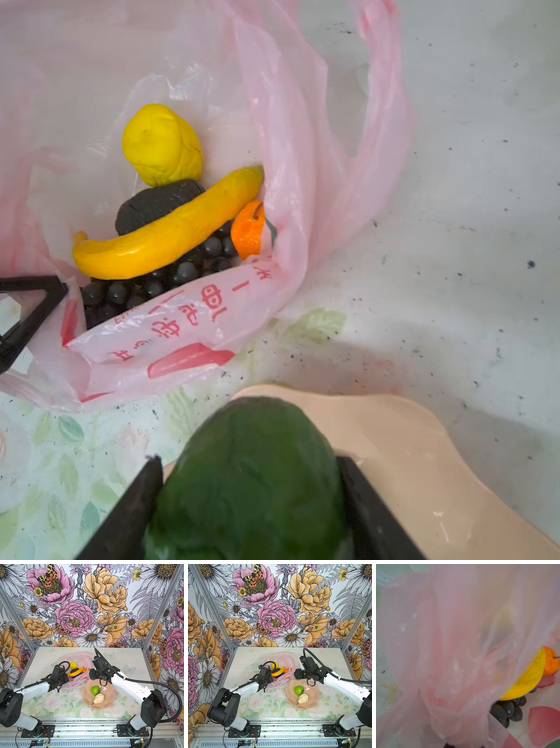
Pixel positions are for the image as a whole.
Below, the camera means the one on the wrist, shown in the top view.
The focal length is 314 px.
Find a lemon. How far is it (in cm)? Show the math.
Pixel: (161, 143)
Edge pixels: (123, 151), (198, 137)
Apparent span = sqrt((198 - 123)^2 + (151 - 137)^2) = 76 px
Real span: about 6.8 cm
Distance = focal length * real span / apparent span = 314 * 6.8 / 76 = 28.1 cm
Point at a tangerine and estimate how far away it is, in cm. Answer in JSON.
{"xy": [246, 227], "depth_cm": 25.5}
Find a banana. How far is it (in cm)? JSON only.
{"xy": [168, 227], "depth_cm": 24.7}
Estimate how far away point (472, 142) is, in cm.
25.4
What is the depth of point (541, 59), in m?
0.251
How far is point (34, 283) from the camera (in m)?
0.242
